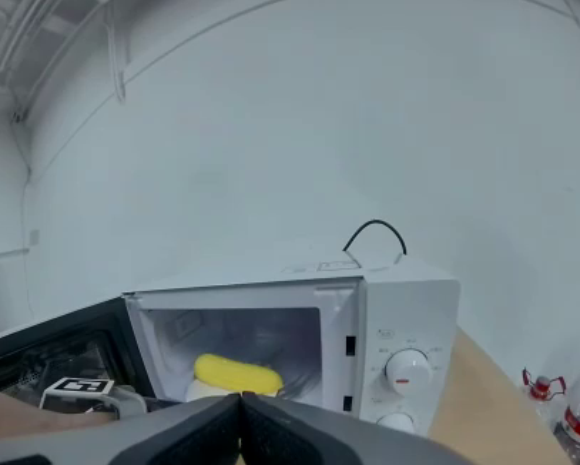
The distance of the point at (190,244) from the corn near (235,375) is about 66.8 centimeters.
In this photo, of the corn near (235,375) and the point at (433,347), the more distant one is the corn near (235,375).
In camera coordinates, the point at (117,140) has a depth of 91.1 centimeters.
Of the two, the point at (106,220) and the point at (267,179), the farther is the point at (106,220).
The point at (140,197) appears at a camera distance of 87.6 centimeters.
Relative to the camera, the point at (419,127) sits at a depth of 66.7 centimeters.
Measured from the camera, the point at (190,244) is 82.3 centimeters away.
